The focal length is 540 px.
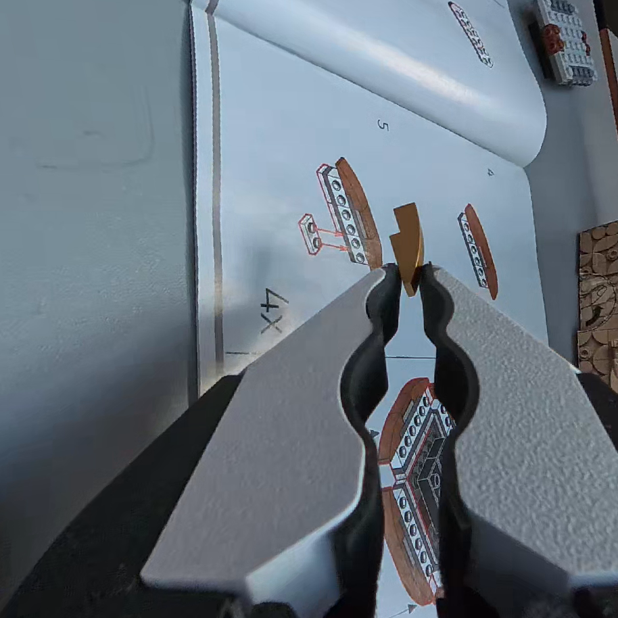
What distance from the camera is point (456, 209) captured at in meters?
0.224

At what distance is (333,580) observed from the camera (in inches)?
2.81

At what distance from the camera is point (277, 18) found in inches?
7.08

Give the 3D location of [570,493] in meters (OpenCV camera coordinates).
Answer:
(0.036, 0.025, 0.067)

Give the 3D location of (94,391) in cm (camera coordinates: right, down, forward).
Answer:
(-4.4, 1.9, 13.4)

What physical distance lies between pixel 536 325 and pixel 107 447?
0.627ft

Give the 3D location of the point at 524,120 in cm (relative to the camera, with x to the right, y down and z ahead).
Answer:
(10.7, -9.1, 24.8)

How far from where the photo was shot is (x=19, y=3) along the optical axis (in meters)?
0.143

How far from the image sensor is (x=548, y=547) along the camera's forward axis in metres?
0.062

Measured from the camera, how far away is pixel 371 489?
74 millimetres

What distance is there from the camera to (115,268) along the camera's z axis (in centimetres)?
14.2

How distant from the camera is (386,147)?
8.06 inches

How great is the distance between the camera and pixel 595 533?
62 millimetres
